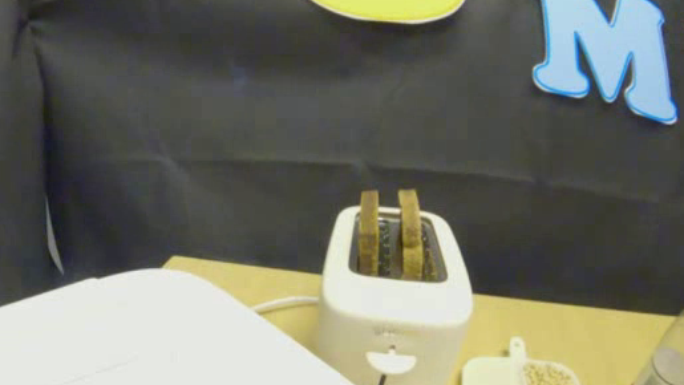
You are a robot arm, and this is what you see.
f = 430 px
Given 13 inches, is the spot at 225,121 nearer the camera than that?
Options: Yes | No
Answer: No
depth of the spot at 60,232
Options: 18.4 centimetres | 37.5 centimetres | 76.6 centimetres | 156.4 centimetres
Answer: 76.6 centimetres
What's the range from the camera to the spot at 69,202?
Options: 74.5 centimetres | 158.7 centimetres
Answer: 74.5 centimetres
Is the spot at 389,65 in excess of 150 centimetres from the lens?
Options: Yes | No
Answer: No
